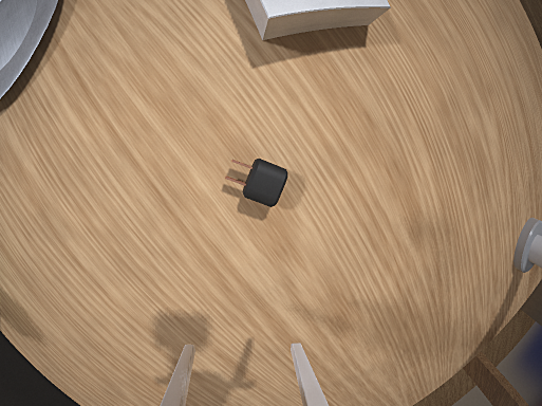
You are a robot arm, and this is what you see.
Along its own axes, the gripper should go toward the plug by 1.5cm right and 8.2cm up.
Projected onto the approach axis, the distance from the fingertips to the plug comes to 6.3cm.
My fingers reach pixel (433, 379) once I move 33.3cm right, 24.3cm down and 9.8cm forward.
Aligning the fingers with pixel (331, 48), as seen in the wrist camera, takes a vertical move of 19.1cm up.
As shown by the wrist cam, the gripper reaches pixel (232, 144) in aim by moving up.
